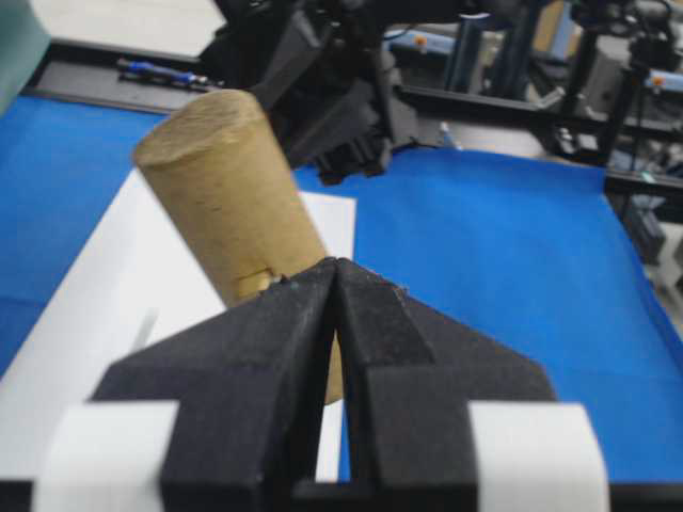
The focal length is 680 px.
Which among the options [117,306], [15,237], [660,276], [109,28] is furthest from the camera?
[109,28]

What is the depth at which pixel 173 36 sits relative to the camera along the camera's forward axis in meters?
2.78

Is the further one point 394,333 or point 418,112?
point 418,112

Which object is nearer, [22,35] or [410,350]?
[410,350]

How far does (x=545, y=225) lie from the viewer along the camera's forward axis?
71.3 centimetres

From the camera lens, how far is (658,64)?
80.0cm

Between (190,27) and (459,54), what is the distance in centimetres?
141.4

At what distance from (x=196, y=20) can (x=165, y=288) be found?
10.042 ft

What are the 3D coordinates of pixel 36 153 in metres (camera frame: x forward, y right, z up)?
(0.686, -0.297, 0.101)

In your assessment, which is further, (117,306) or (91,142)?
(91,142)

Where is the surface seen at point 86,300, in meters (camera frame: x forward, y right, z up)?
(0.514, -0.184, -0.036)

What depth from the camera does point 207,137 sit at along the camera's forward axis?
14.1 cm

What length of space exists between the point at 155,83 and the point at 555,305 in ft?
2.70

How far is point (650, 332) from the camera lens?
0.11m

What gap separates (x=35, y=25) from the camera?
0.84m

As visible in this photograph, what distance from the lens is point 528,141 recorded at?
2.903 feet

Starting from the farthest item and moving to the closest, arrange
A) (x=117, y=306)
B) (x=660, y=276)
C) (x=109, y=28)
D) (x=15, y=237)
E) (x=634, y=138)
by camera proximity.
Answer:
(x=109, y=28), (x=660, y=276), (x=634, y=138), (x=15, y=237), (x=117, y=306)

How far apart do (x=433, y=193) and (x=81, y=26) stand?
244.6cm

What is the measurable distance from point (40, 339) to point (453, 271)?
0.54 meters

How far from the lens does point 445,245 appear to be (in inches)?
25.84

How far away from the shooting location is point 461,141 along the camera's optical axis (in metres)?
0.85

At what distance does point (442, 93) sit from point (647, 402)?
0.89m

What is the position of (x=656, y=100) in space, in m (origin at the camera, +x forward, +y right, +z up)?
(3.057, 1.479, 0.687)
